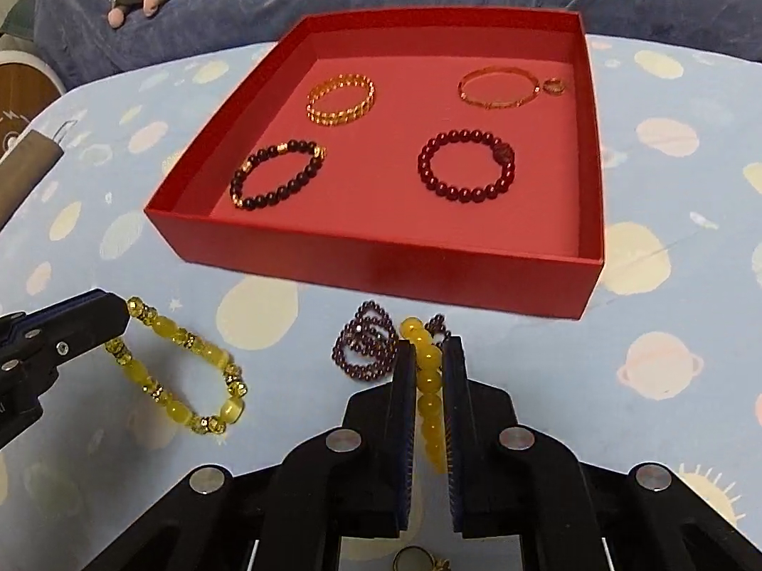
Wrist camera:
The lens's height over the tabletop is 19.3 centimetres.
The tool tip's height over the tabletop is 6.7 centimetres.
